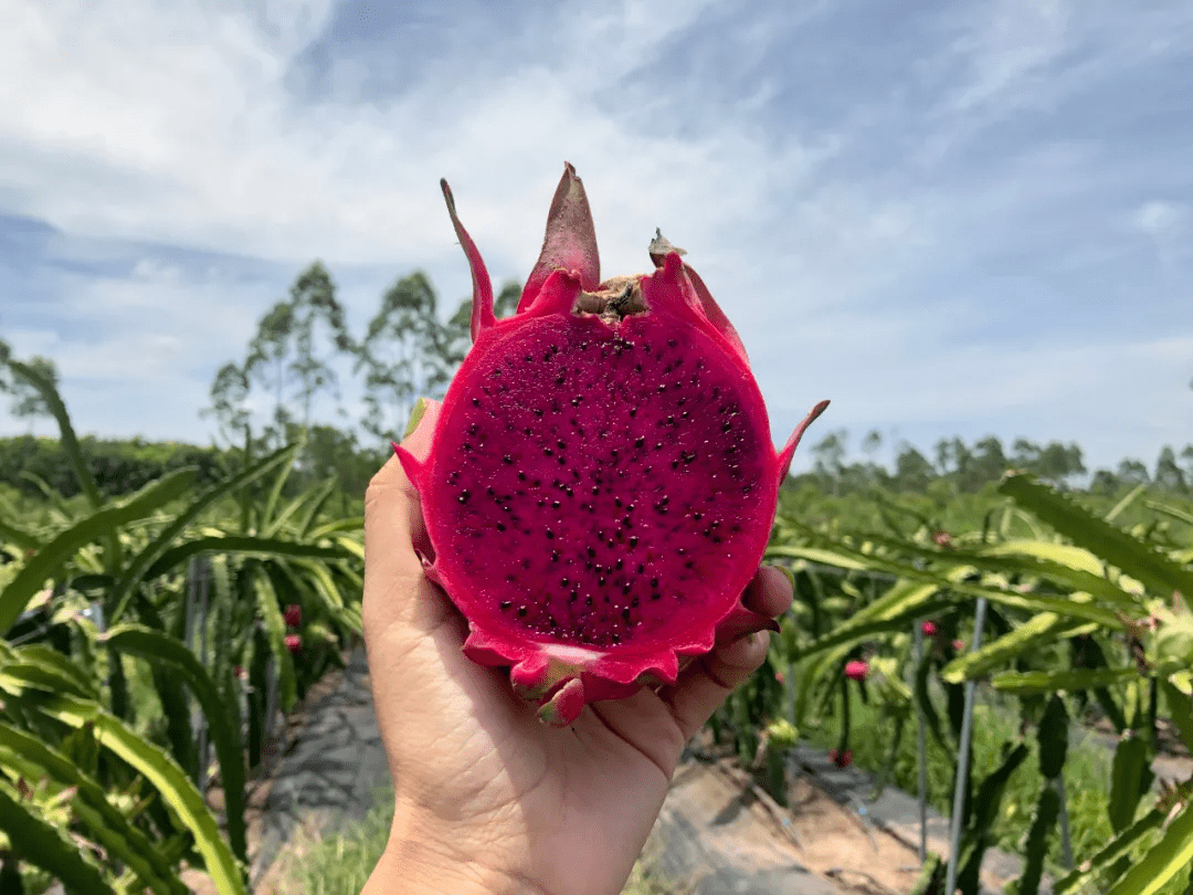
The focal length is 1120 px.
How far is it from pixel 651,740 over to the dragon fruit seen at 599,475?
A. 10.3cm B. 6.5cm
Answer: A.
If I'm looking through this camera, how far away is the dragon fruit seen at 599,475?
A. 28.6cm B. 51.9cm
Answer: A.
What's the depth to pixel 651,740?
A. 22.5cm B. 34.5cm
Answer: B.
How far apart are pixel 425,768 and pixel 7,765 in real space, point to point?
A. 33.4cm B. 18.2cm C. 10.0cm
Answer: B.
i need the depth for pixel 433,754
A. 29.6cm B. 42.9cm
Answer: A.
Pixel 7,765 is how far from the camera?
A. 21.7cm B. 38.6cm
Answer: B.
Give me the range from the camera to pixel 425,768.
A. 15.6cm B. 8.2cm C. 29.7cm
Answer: C.
